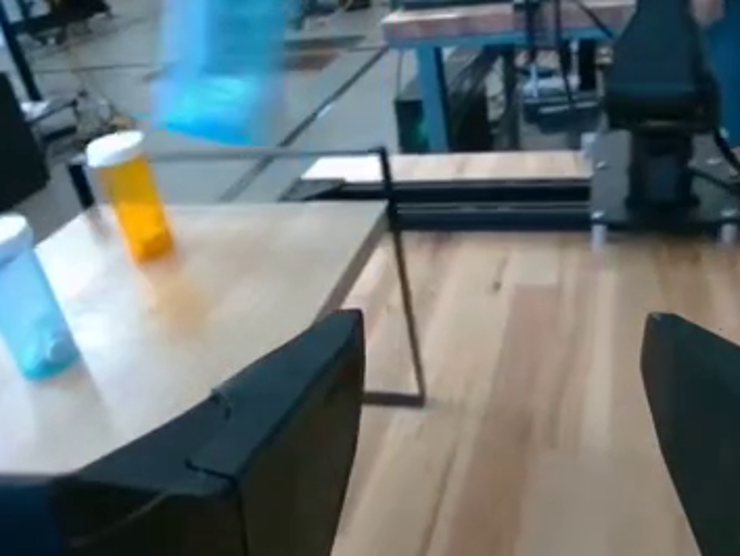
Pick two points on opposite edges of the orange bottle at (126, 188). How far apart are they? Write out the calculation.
Actual size ≈ 6.7 cm
Edges: (111, 134), (147, 260)
Apparent size = √((147 - 111)² + (260 - 134)²) = 131 px
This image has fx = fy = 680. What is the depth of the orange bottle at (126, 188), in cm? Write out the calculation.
Distance = focal length · actual size / apparent size = 680 · 6.7 / 131 = 34.8 cm
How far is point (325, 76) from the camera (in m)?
4.25
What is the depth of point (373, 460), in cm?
40.5
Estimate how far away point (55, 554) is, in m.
0.04
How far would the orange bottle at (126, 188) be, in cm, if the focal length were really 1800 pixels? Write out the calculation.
Distance = focal length · actual size / apparent size = 1800 · 6.7 / 131 = 92.1 cm
